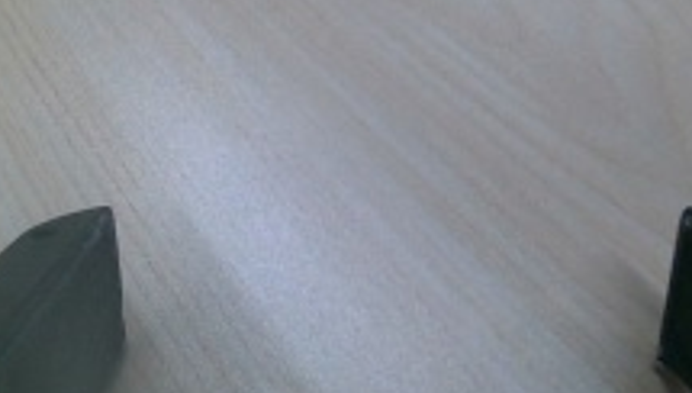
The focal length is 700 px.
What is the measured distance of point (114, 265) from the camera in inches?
3.51

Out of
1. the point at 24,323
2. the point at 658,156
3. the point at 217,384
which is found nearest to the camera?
the point at 24,323

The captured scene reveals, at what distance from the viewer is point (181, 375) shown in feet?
0.33

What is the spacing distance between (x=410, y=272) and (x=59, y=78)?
0.07m

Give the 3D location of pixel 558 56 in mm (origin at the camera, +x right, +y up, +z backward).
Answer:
(39, 26, -131)

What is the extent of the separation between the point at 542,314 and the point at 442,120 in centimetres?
3.8

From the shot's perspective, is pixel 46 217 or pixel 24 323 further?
pixel 46 217

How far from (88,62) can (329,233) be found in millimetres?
58

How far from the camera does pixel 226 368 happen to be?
0.10 m

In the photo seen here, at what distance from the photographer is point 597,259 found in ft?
0.36

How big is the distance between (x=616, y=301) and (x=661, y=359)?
10 millimetres

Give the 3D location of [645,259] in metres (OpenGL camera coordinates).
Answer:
(0.047, -0.010, -0.111)

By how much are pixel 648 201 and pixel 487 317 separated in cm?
3.5

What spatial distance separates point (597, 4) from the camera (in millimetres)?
138

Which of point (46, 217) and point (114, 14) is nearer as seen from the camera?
point (46, 217)

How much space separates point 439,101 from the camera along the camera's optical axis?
0.13m

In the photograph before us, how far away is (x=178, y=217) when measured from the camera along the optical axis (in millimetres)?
114

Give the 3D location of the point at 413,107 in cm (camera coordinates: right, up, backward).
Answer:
(1.2, 1.6, -12.5)

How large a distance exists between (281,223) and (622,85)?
67 mm

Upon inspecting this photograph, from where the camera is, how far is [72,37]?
133mm

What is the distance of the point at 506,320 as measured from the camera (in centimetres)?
10.6

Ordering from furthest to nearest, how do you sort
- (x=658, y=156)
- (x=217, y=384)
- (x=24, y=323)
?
(x=658, y=156) → (x=217, y=384) → (x=24, y=323)
